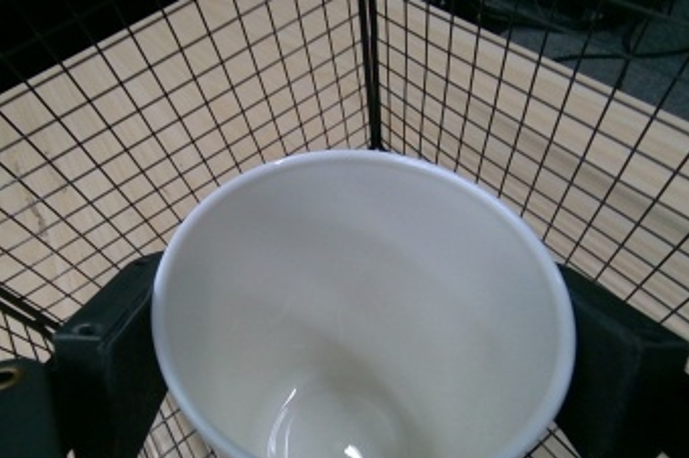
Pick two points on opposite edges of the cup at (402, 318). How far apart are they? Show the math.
Physical size ≈ 6.5 cm
Opposite edges: (152, 318), (572, 318)
Size in the image = 572 − 152 = 420 px
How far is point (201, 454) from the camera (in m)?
0.192
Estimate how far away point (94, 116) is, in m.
0.354
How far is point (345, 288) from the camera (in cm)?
10.3
